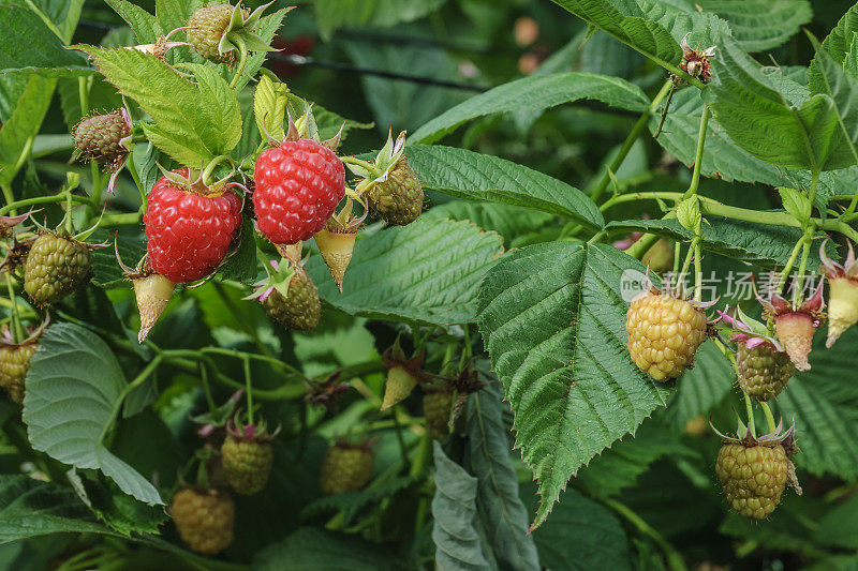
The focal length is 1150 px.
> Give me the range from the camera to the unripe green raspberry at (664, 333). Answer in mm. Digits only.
251
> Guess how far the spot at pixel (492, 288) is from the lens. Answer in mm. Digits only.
273
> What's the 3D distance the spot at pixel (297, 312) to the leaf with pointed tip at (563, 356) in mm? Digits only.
68
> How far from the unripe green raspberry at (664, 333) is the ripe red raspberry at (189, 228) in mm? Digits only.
104
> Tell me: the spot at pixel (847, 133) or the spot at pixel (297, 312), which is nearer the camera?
spot at pixel (847, 133)
